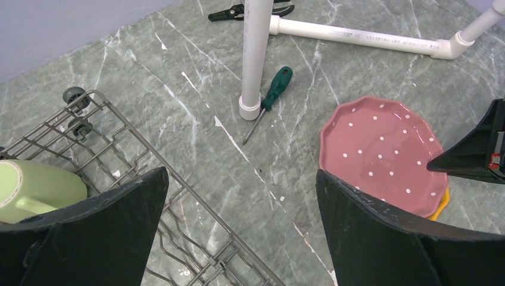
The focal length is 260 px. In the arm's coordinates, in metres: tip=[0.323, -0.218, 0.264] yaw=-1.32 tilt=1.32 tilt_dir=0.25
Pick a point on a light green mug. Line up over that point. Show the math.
Light green mug: pixel (41, 187)
Where the gripper would land: (242, 227)
Gap right in the picture ≈ -0.236 m
Gap up in the picture ≈ 0.027 m
Picture right, in the arm's axes = (cos(yaw), sin(yaw)) = (cos(-1.32), sin(-1.32)) = (0.248, -0.969)
Picture up, in the arm's axes = (-sin(yaw), cos(yaw)) = (0.969, 0.248)
Move = gap right × picture right + gap up × picture up = -0.236 × (0.248, -0.969) + 0.027 × (0.969, 0.248) = (-0.032, 0.235) m
Goal = tip + move = (0.323, -0.218) + (-0.032, 0.235) = (0.291, 0.017) m
Distance to move = √((-0.032)² + 0.235²) = 0.237 m
Lined up to begin with (within 0.02 m)? 0.237 ≥ 0.02, so no
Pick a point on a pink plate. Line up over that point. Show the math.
Pink plate: pixel (379, 142)
Where the gripper would land: (242, 227)
Gap right in the picture ≈ 0.206 m
Gap up in the picture ≈ 0.123 m
Picture right, in the arm's axes = (cos(yaw), sin(yaw)) = (cos(-1.32), sin(-1.32)) = (0.248, -0.969)
Picture up, in the arm's axes = (-sin(yaw), cos(yaw)) = (0.969, 0.248)
Move = gap right × picture right + gap up × picture up = 0.206 × (0.248, -0.969) + 0.123 × (0.969, 0.248) = (0.170, -0.169) m
Goal = tip + move = (0.323, -0.218) + (0.170, -0.169) = (0.493, -0.387) m
Distance to move = √(0.170² + (-0.169)²) = 0.240 m
Lined up to begin with (within 0.02 m)? 0.240 ≥ 0.02, so no
